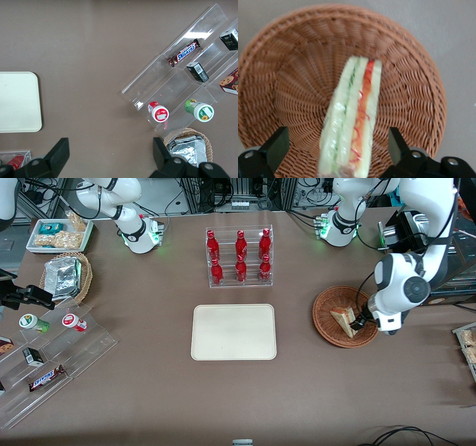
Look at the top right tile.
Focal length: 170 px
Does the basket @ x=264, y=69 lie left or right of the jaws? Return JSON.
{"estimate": "left"}
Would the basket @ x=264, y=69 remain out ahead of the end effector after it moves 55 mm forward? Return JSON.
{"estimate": true}
